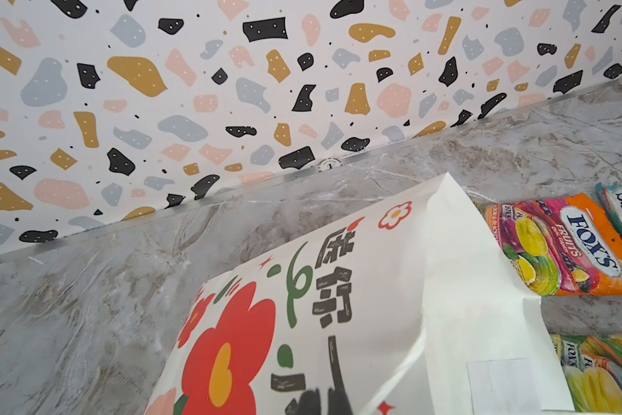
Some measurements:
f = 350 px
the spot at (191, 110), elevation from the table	12.3 centimetres
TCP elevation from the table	27.2 centimetres
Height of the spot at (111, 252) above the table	0.0 centimetres
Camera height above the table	37.6 centimetres
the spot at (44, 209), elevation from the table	4.2 centimetres
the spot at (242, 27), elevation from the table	20.4 centimetres
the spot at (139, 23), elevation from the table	23.2 centimetres
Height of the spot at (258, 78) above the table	14.1 centimetres
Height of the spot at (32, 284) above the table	0.0 centimetres
